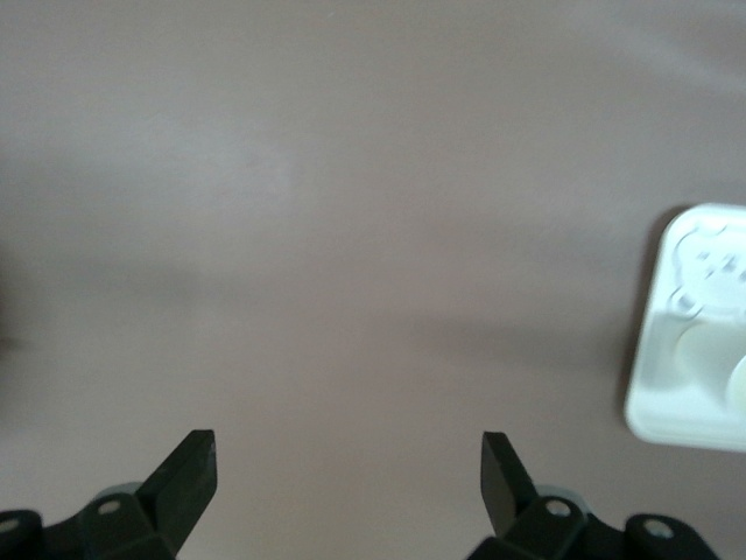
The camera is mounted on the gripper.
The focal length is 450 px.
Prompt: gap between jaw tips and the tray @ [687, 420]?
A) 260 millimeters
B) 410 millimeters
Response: B

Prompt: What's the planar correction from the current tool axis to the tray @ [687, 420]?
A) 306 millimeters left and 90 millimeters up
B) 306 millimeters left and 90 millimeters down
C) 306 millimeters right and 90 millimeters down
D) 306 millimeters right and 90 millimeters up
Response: C

